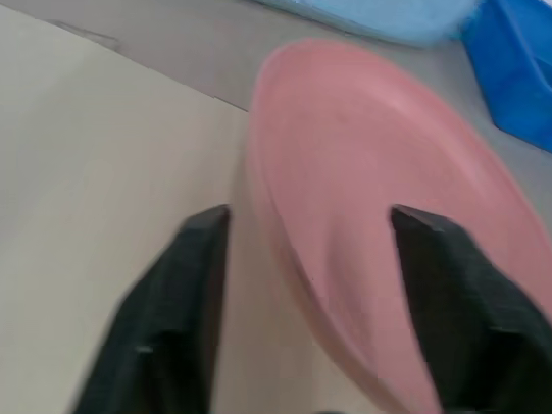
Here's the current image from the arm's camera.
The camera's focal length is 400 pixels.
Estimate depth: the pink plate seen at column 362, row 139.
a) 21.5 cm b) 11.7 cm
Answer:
a)
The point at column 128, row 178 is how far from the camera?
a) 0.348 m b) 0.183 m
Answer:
b)
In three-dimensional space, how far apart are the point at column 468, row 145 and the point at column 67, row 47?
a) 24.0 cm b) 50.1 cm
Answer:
a)
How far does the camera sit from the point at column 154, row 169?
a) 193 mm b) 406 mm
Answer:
a)
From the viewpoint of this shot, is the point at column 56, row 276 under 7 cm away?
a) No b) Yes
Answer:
a)
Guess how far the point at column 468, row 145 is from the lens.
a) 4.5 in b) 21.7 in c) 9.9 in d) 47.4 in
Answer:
c)
